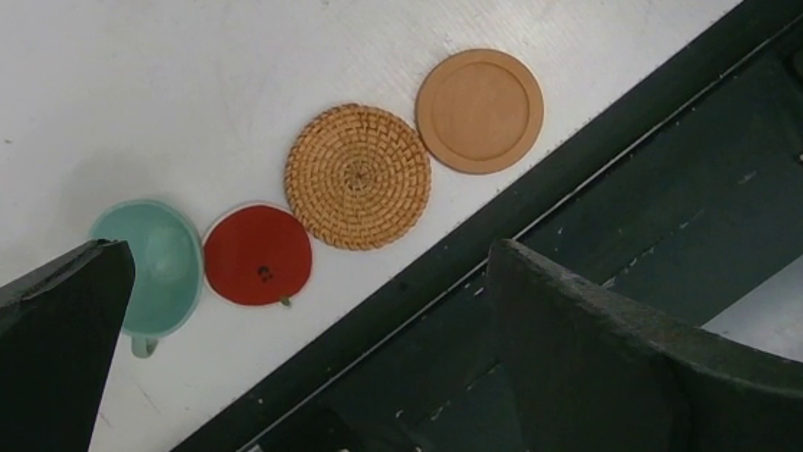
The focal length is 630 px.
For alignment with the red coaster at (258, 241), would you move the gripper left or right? Left for the red coaster at (258, 241).
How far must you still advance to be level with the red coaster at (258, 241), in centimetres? About 18.5 centimetres, forward only.
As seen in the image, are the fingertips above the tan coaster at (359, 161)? No.
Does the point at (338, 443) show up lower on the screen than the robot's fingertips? Yes.
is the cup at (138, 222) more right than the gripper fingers no
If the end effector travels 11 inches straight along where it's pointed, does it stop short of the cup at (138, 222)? no
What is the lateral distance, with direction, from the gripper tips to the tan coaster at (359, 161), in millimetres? Roughly 37 millimetres to the right for the tan coaster at (359, 161).
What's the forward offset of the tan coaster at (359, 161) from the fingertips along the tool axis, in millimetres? Still 222 millimetres.
